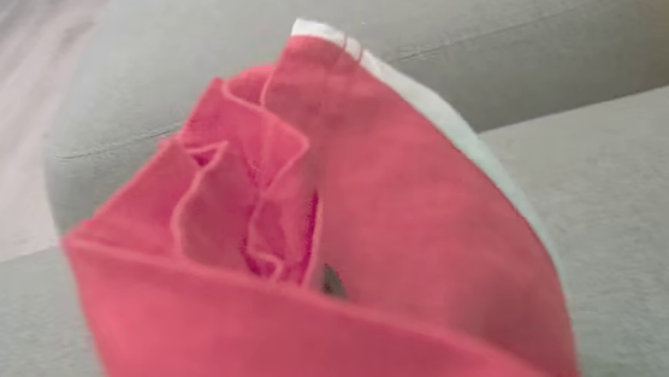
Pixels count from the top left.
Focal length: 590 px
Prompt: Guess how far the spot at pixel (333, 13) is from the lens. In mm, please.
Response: 502 mm.

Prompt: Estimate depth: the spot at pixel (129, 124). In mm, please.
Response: 494 mm.

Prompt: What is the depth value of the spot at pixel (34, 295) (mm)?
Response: 292 mm.

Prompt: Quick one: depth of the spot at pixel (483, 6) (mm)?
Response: 472 mm.

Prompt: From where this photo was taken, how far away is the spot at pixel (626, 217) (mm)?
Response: 237 mm.

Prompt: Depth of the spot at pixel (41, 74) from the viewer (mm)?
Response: 1655 mm.

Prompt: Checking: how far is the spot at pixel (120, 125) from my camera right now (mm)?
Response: 495 mm.

